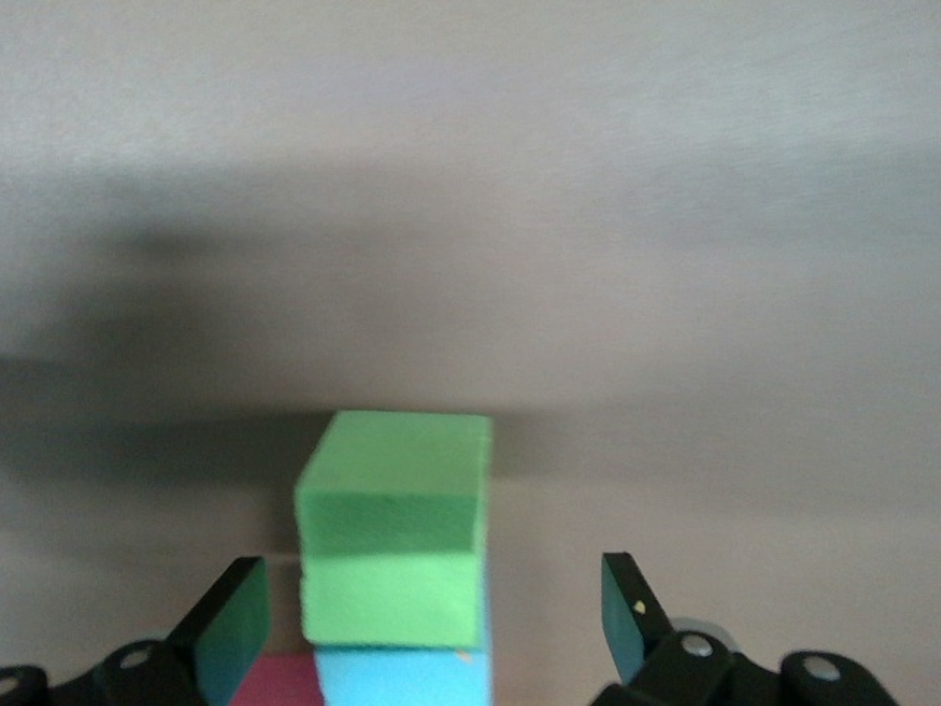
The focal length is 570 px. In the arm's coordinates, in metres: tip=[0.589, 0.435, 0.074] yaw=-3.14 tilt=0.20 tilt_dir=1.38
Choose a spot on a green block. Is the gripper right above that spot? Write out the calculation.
Green block: pixel (390, 493)
Spot straight below the gripper: (438, 548)
Offset right in the picture ≈ -0.014 m
Offset up in the picture ≈ 0.018 m
Picture right, in the arm's axes = (cos(yaw), sin(yaw)) = (cos(-3.14), sin(-3.14)) = (-1.000, -0.002)
Picture up, in the arm's axes = (-sin(yaw), cos(yaw)) = (0.002, -1.000)
Move = offset right · picture right + offset up · picture up = -0.014 · (-1.000, -0.002) + 0.018 · (0.002, -1.000) = (0.014, -0.018) m
Target = tip + move = (0.589, 0.435) + (0.014, -0.018) = (0.603, 0.417) m
Length of the move = √(0.014² + (-0.018)²) = 0.023 m
Lined up (within 0.02 m)? 0.023 ≥ 0.02, so no
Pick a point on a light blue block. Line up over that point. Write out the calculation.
Light blue block: pixel (358, 675)
Spot straight below the gripper: (438, 548)
Offset right in the picture ≈ -0.028 m
Offset up in the picture ≈ -0.052 m
Picture right, in the arm's axes = (cos(yaw), sin(yaw)) = (cos(-3.14), sin(-3.14)) = (-1.000, -0.002)
Picture up, in the arm's axes = (-sin(yaw), cos(yaw)) = (0.002, -1.000)
Move = offset right · picture right + offset up · picture up = -0.028 · (-1.000, -0.002) + (-0.052) · (0.002, -1.000) = (0.028, 0.052) m
Target = tip + move = (0.589, 0.435) + (0.028, 0.052) = (0.617, 0.487) m
Length of the move = √(0.028² + 0.052²) = 0.059 m
Lined up before the move (within 0.02 m)? 0.059 ≥ 0.02, so no
